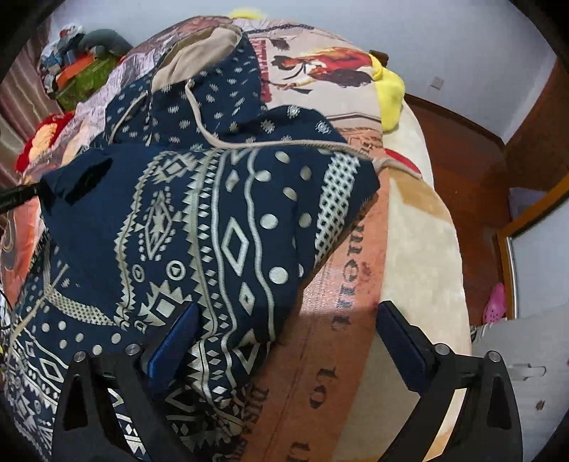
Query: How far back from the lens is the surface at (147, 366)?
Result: around 5.6 centimetres
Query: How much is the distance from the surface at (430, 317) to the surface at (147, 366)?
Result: around 15.4 centimetres
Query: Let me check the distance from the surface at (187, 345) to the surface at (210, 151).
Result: around 12.7 centimetres
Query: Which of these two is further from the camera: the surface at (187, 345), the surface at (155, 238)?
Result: the surface at (155, 238)
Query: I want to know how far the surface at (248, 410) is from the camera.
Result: around 8.5 centimetres
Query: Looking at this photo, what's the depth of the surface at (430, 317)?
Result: around 11.4 centimetres
